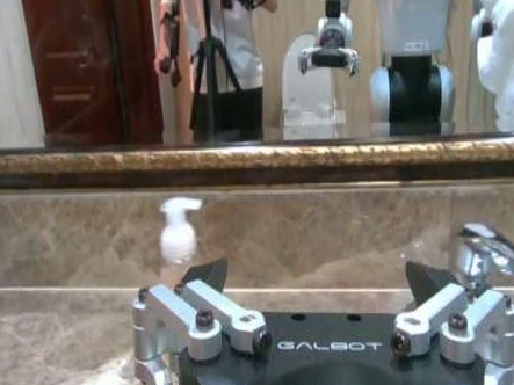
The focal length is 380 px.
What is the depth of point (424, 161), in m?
0.523
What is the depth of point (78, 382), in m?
0.457
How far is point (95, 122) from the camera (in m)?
2.002
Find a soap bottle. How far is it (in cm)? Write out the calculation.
Location: (179, 234)
Opposite edges: (161, 240), (195, 245)
Apparent span = √((195 − 161)² + (245 − 240)²) = 34 px
Real span ≈ 4.2 cm
Depth = focal length × real span / apparent span = 380 × 4.2 / 34 = 46.9 cm
